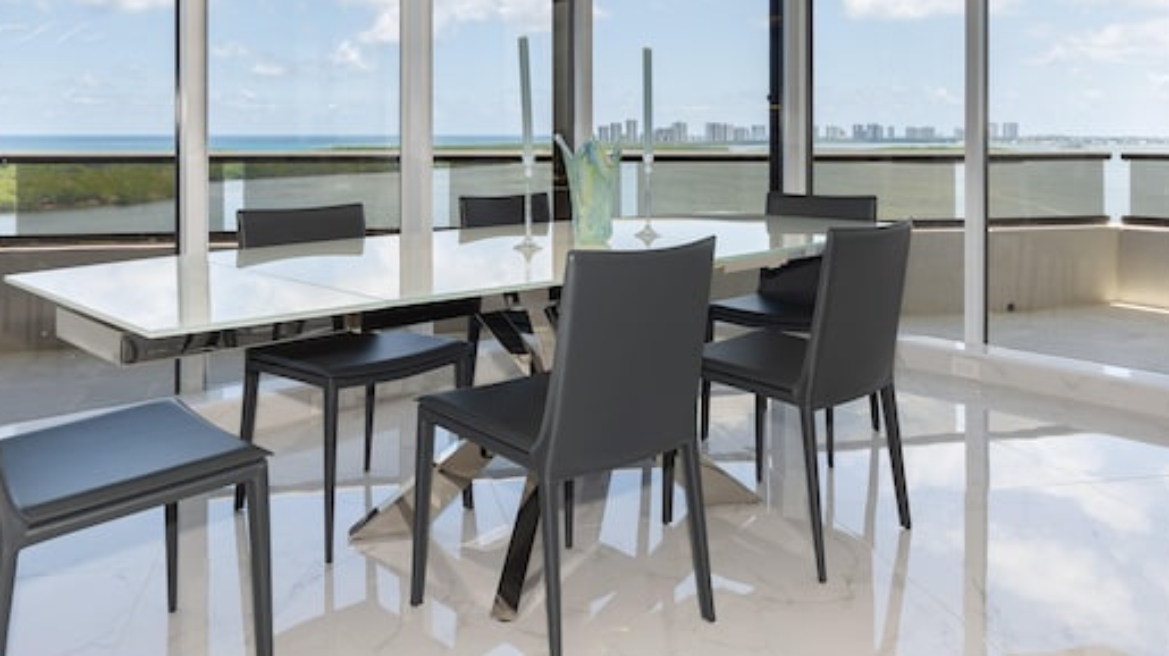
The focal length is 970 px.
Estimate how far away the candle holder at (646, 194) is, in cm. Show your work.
Edges: (642, 154), (649, 245)
Physical size: about 29.9 cm
Apparent size = sqrt((649 - 642)^2 + (245 - 154)^2) = 91 px
Distance from the camera = focal length * physical size / apparent size = 970 * 29.9 / 91 = 318.7 cm
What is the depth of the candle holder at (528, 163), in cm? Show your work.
Edges: (521, 154), (531, 257)
Physical size: about 30.7 cm
Apparent size = sqrt((531 - 521)^2 + (257 - 154)^2) = 103 px
Distance from the camera = focal length * physical size / apparent size = 970 * 30.7 / 103 = 289.1 cm
